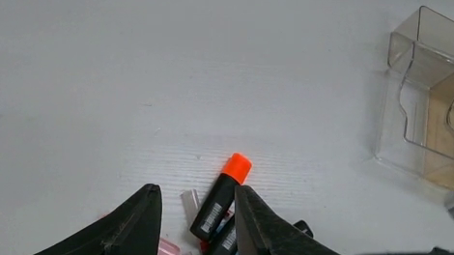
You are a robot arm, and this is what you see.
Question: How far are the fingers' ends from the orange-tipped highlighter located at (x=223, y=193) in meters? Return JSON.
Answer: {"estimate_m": 0.247}

